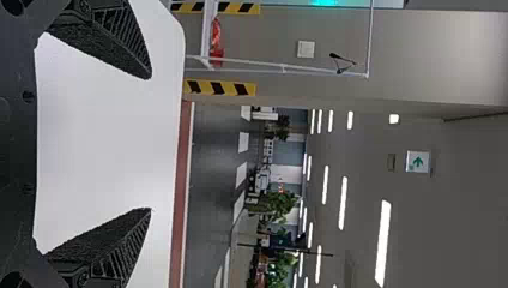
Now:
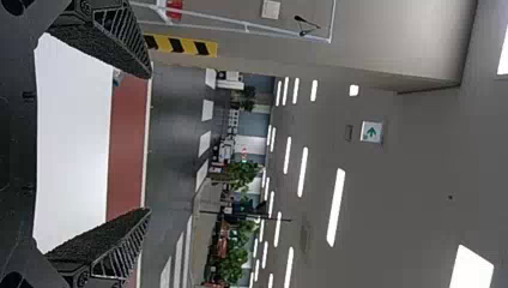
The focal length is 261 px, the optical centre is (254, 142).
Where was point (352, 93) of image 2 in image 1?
[392, 121]
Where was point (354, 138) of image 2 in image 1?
[397, 168]
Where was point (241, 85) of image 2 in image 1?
[275, 116]
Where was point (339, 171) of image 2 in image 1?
[384, 203]
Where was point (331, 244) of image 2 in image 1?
[380, 284]
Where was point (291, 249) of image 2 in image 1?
[335, 286]
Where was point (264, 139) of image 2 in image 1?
[299, 168]
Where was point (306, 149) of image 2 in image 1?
[345, 179]
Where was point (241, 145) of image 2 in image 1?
[276, 175]
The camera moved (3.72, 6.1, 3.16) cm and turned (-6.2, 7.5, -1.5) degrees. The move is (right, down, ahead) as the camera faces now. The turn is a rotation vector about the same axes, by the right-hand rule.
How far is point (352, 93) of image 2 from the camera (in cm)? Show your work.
Same point in image 1: (392, 121)
Lens distortion: small
With the camera's turn undone = (392, 121) rotated by (6.2, -7.5, 1.5) degrees = (353, 97)
Disparity in y = 97 - 93 = 4 px, too small to triangulate
Depth by eye ≈ 395.2 cm
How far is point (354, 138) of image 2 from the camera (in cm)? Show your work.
Same point in image 1: (397, 168)
Lens distortion: small
With the camera's turn undone = (397, 168) rotated by (6.2, -7.5, 1.5) degrees = (354, 142)
Disparity in y = 142 - 138 = 4 px, too small to triangulate
Depth by eye ≈ 379.6 cm
